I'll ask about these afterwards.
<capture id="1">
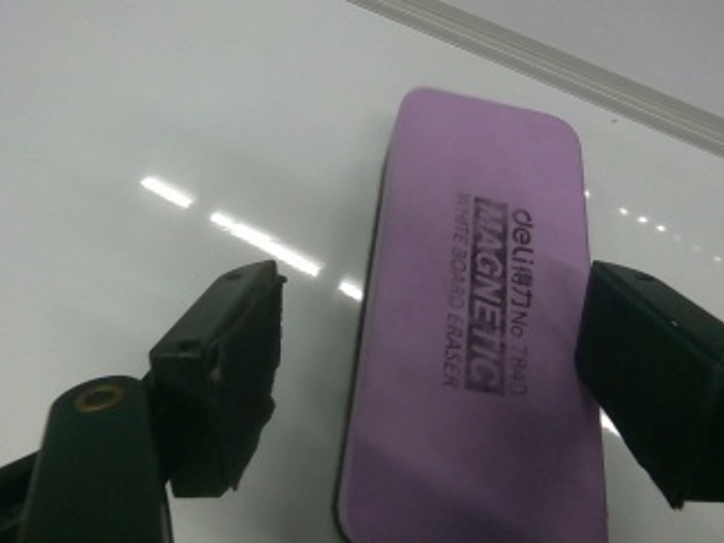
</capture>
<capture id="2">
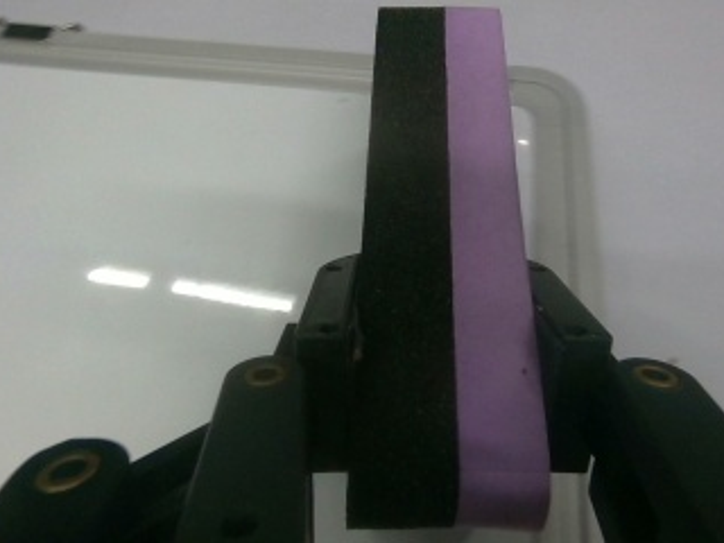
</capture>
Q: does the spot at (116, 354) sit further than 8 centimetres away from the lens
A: yes
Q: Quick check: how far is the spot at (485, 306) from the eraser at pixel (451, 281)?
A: 0.7 centimetres
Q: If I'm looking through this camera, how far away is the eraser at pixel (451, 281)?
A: 8.6 centimetres
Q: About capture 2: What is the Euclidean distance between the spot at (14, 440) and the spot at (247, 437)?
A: 9.9 centimetres
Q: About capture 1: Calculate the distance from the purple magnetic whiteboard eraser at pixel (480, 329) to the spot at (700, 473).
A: 5.3 centimetres
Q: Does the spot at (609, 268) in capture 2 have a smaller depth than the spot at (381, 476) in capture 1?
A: no
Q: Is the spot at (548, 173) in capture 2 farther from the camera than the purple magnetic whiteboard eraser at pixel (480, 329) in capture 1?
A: yes
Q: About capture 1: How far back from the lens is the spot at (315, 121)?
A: 16.3 centimetres
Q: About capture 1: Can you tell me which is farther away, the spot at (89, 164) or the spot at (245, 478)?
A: the spot at (89, 164)
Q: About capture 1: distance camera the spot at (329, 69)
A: 17.2 centimetres
